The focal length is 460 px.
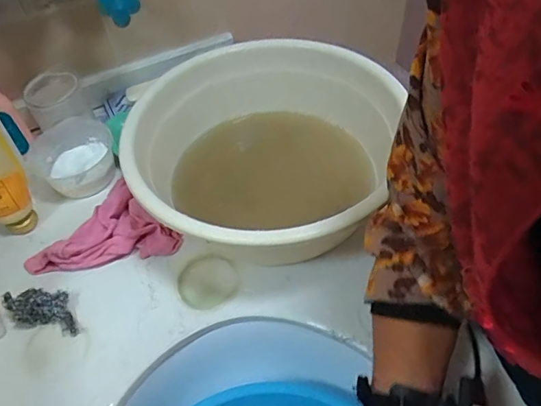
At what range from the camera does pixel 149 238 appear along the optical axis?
0.584 metres

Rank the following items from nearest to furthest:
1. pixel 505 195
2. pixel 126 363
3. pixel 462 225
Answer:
pixel 505 195 → pixel 462 225 → pixel 126 363

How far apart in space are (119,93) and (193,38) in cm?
15.6

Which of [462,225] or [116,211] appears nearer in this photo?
[462,225]

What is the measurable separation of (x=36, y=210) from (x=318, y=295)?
401mm

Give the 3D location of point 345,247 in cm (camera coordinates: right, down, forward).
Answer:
(8.9, 5.3, 55.0)

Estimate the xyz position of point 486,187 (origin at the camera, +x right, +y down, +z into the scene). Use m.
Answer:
(0.104, -0.007, 0.222)

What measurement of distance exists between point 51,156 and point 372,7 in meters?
0.679

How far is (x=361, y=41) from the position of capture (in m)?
0.967

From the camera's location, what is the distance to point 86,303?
1.829 ft

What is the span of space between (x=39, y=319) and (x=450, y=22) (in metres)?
0.510

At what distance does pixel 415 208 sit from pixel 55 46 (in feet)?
2.028

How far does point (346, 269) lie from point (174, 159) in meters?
0.292

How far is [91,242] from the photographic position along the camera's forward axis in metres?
0.584

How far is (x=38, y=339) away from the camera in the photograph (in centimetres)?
52.6

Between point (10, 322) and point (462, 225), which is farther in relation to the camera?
point (10, 322)

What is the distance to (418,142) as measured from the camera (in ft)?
1.110

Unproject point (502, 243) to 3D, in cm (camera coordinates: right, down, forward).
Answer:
(10.8, 1.9, 21.5)

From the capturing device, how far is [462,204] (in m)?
0.294

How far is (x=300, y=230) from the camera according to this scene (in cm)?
44.9

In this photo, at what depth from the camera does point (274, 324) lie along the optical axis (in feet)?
1.739

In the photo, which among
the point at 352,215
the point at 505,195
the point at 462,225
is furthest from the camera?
the point at 352,215

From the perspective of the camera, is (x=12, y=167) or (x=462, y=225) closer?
(x=462, y=225)
